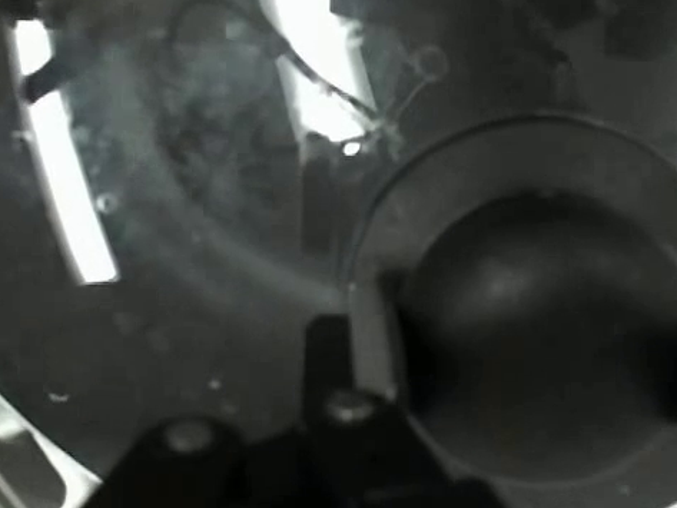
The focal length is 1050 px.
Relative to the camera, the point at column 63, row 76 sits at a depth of 20 cm.
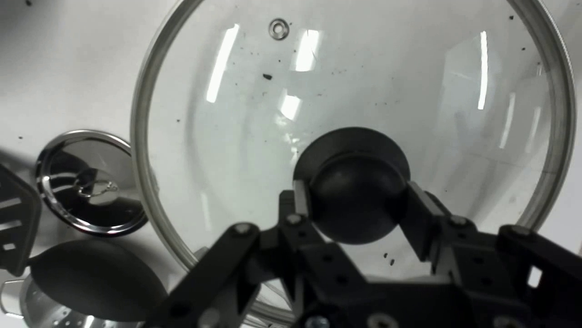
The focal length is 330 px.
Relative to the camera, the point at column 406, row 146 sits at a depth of 28 cm.
